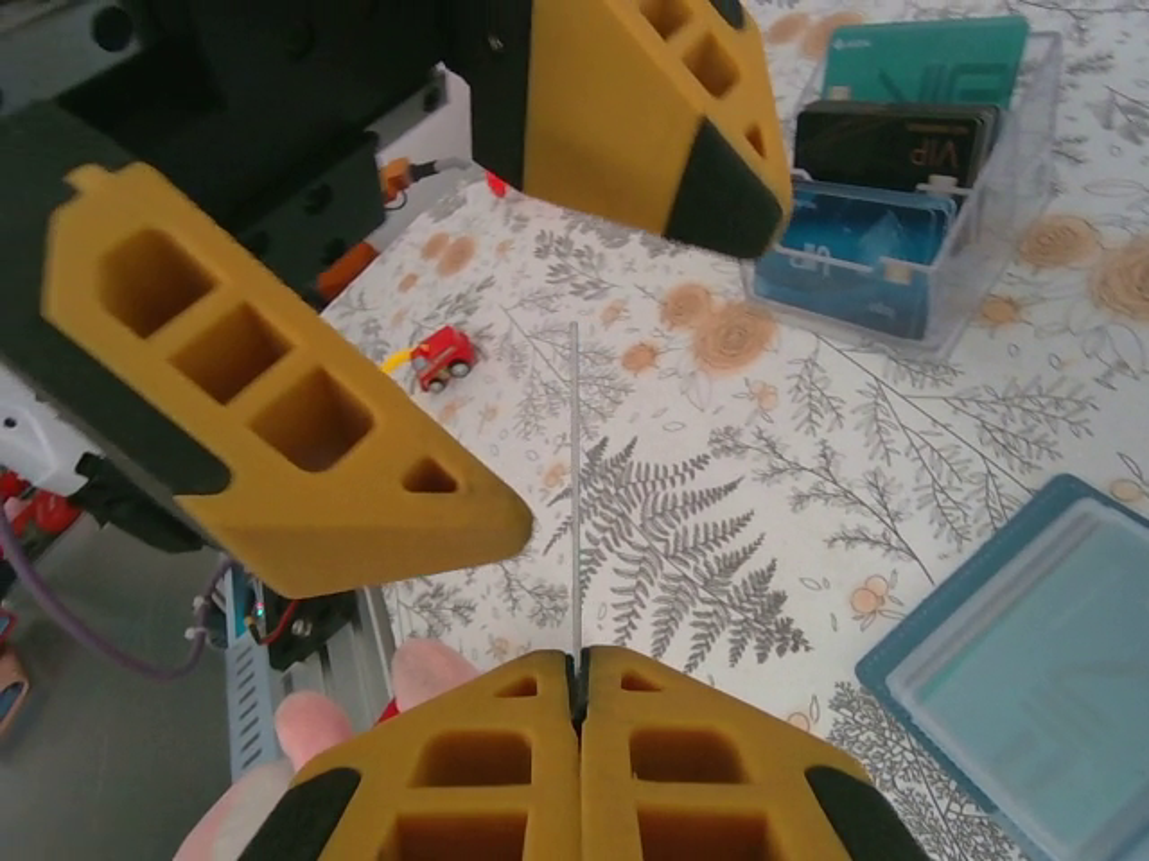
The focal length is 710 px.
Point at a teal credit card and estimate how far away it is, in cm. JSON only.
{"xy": [963, 61], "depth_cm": 28.8}
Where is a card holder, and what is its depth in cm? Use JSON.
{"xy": [911, 305], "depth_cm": 28.9}
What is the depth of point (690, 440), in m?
0.354
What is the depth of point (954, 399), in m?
0.288
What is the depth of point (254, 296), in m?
0.081
